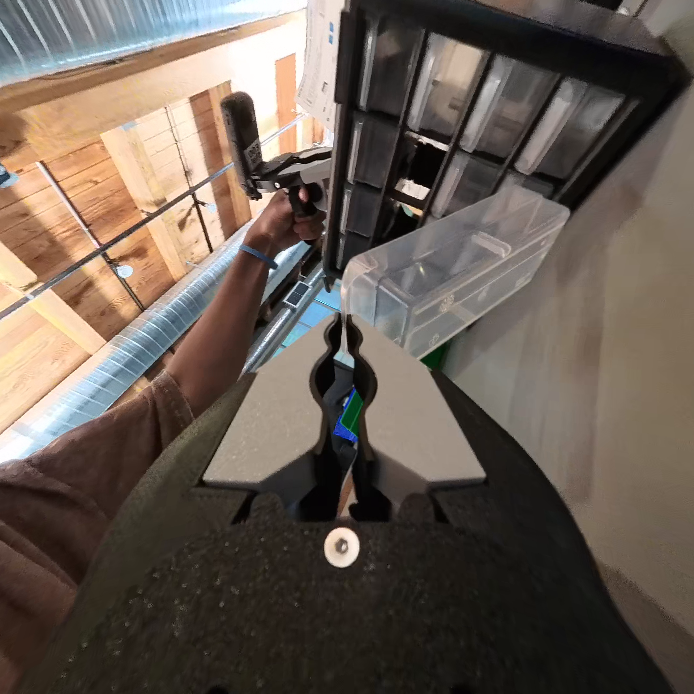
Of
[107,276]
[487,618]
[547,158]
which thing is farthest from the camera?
[107,276]

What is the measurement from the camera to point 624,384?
11.2 cm

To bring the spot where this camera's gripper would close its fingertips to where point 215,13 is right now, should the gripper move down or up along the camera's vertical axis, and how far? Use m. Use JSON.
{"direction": "up", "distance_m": 2.109}

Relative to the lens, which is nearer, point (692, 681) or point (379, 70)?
point (692, 681)

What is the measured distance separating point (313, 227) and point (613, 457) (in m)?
0.440

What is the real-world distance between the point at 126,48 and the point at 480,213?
2357 mm

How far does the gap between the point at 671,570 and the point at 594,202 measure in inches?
9.01

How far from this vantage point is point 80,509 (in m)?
0.336

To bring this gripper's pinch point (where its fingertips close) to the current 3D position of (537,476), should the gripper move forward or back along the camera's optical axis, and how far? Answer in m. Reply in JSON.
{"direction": "back", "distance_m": 0.088}

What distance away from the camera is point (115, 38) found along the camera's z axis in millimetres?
1465

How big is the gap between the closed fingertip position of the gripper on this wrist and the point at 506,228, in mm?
109

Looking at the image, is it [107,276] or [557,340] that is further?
[107,276]

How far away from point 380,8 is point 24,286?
2.964 meters

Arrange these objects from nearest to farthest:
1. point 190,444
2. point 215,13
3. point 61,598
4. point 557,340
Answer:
point 190,444 → point 557,340 → point 61,598 → point 215,13

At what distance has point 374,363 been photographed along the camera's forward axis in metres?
0.100

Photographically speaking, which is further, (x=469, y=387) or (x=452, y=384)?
(x=469, y=387)

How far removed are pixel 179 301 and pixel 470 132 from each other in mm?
3455

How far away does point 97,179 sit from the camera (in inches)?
95.98

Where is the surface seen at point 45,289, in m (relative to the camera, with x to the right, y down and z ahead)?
(-2.132, -0.408, 2.058)

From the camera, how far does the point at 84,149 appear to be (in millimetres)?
2272

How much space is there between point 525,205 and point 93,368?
3354 mm

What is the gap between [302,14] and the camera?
290.1 centimetres

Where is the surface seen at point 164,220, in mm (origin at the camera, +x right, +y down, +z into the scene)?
(-1777, -1229, 2832)

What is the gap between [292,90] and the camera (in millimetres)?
3770

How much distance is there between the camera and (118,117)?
186.8cm

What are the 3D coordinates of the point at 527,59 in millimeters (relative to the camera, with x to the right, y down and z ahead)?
(113, -180, 182)

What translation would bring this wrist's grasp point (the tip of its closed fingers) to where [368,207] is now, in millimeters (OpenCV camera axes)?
(24, -135, 162)
